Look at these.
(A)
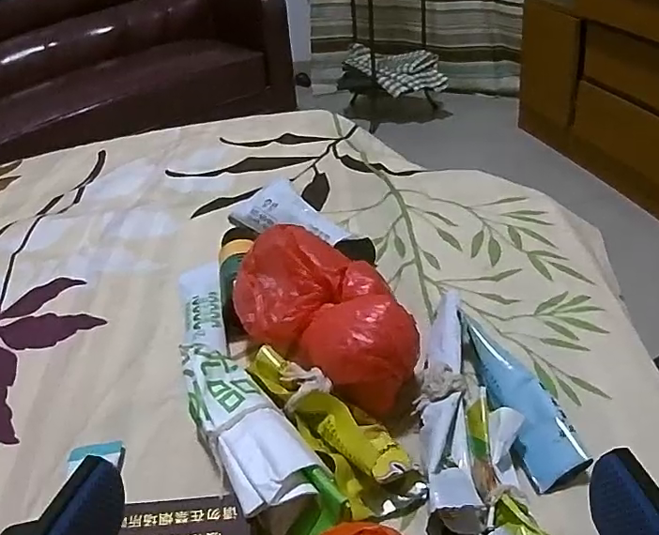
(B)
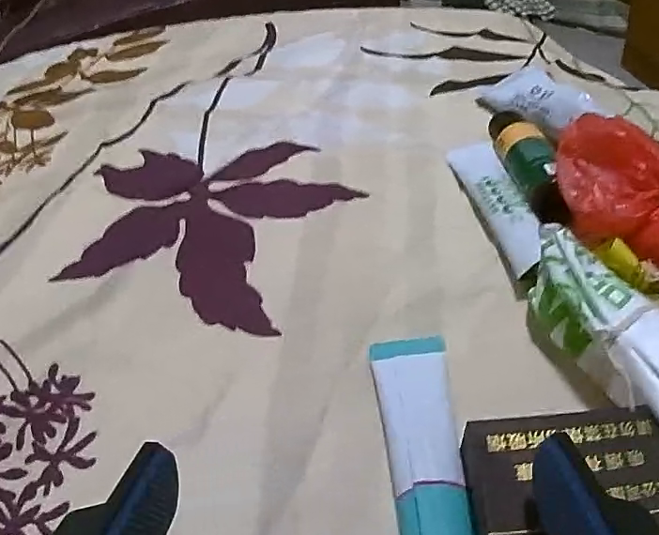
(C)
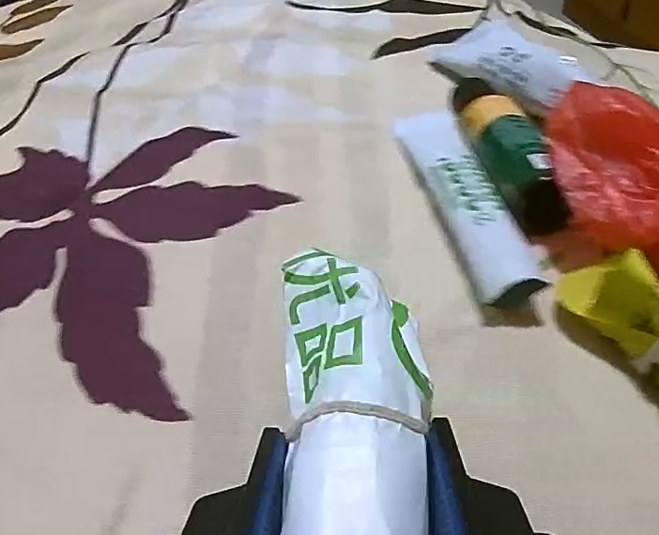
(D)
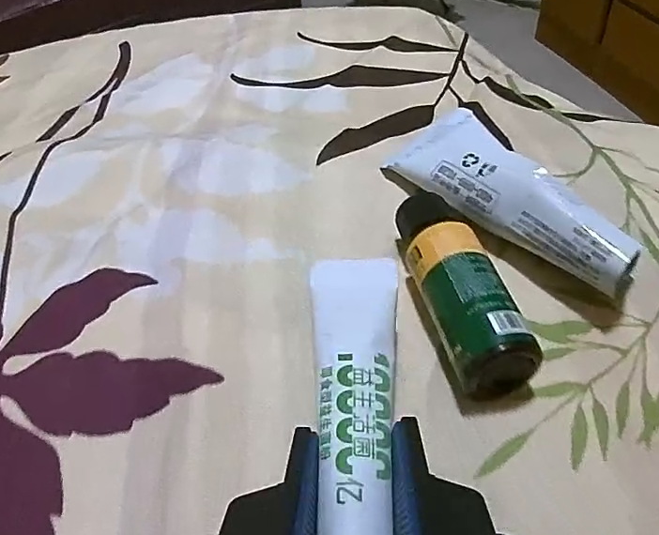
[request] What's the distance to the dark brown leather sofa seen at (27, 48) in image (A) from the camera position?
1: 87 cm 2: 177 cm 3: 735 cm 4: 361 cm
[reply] 2: 177 cm
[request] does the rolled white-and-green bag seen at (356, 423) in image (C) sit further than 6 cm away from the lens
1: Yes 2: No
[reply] 1: Yes
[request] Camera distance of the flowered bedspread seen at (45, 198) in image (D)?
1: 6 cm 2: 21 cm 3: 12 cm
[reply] 2: 21 cm
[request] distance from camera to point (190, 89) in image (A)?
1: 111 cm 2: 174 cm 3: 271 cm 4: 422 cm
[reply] 2: 174 cm
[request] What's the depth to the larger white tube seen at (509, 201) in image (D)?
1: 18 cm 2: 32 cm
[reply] 1: 18 cm
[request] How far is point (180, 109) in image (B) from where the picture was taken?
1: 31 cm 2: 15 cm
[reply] 1: 31 cm
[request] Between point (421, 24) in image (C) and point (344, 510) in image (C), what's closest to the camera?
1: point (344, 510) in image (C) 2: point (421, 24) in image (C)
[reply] 1: point (344, 510) in image (C)
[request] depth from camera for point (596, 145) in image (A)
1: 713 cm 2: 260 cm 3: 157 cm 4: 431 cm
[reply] 3: 157 cm
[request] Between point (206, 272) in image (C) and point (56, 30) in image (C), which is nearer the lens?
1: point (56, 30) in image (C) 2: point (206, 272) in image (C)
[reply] 2: point (206, 272) in image (C)
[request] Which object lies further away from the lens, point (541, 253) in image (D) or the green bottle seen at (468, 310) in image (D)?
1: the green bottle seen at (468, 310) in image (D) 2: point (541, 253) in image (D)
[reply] 2: point (541, 253) in image (D)
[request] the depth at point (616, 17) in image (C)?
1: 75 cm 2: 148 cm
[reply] 2: 148 cm
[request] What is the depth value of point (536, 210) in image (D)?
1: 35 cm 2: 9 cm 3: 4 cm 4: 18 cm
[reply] 4: 18 cm
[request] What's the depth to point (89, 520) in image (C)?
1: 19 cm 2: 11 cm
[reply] 2: 11 cm
